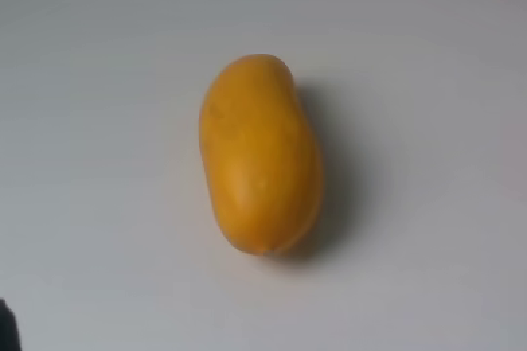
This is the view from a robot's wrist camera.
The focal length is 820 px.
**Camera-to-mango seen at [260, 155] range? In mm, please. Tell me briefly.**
Maybe 395 millimetres.

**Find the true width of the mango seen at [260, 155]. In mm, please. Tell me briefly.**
59 millimetres, roughly.

